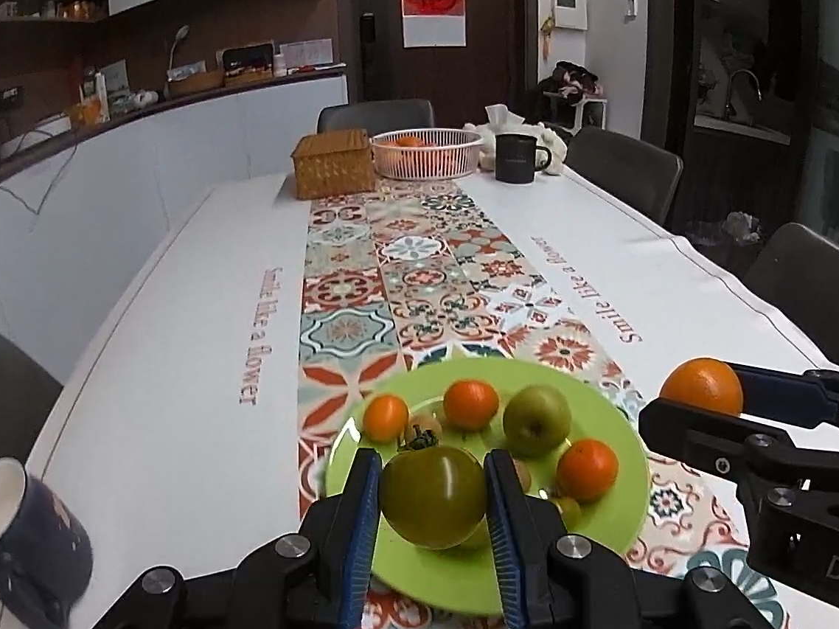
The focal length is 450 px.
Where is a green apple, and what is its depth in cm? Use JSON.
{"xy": [537, 419], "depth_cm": 29.6}
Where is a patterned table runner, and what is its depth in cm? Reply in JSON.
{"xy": [430, 267], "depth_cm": 57.6}
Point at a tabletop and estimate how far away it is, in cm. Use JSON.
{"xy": [172, 377], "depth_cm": 41.2}
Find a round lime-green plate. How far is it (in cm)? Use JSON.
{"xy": [618, 514], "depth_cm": 25.8}
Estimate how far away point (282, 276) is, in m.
0.577
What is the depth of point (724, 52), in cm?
192.8
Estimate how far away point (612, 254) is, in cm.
60.6
